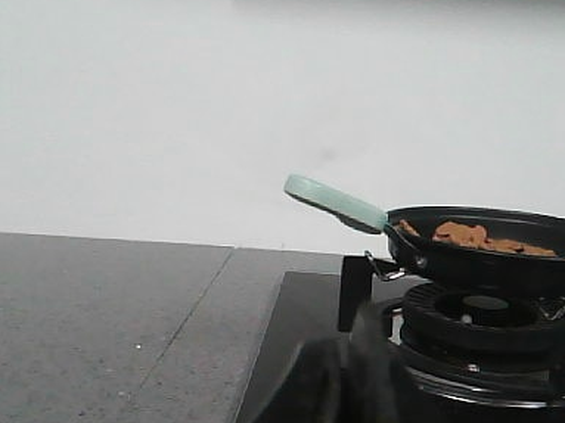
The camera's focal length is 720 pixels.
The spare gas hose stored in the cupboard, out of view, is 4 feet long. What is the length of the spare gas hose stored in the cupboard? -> 4 feet
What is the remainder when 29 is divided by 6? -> 5
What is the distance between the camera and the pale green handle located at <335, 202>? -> approximately 39.0 cm
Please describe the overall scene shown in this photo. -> A dark frying pan with a pale green handle rests on a black stove burner at the right, holding some brown pieces. A grey countertop extends to the left, and a plain white wall stands behind. A blurred dark shape appears in the foreground at the bottom.
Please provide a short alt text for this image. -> A frying pan holding brown pieces sits on a stove beside a countertop.
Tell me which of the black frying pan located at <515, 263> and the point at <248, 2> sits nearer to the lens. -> the black frying pan located at <515, 263>
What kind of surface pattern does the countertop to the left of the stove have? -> Fine speckles
